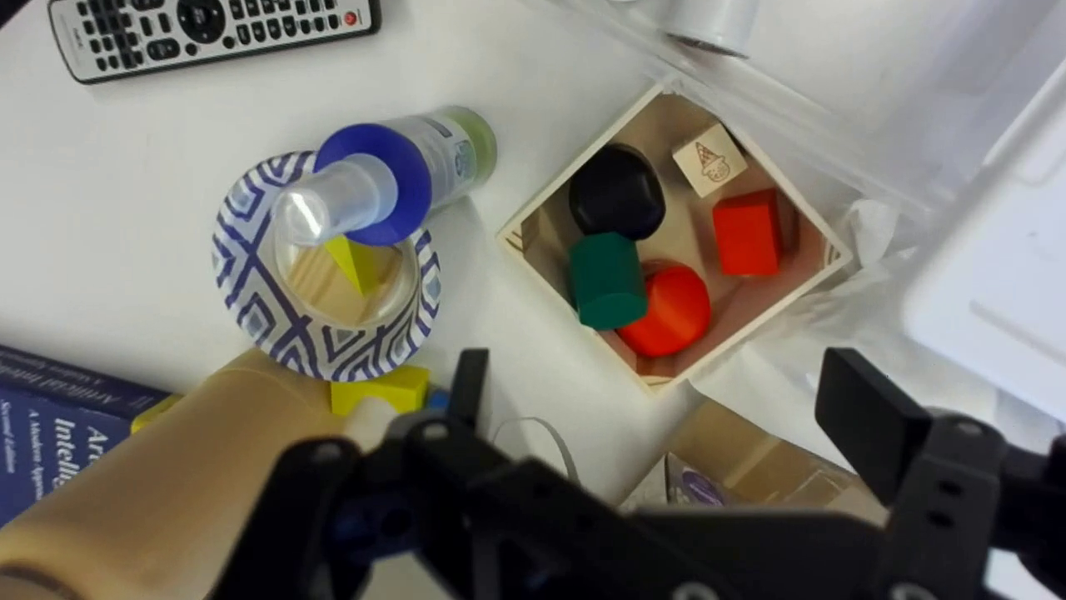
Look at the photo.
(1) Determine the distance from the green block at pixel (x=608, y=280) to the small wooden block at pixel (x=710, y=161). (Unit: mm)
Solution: Looks like 91mm.
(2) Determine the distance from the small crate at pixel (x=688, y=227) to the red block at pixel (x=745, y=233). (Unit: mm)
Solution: Looks like 35mm.
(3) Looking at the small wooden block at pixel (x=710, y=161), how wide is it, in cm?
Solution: roughly 3.2cm
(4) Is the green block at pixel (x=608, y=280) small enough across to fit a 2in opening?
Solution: yep
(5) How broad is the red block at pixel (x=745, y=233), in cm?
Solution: It's about 3.6cm across.
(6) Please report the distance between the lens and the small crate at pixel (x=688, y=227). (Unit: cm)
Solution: About 36.9cm from the camera.
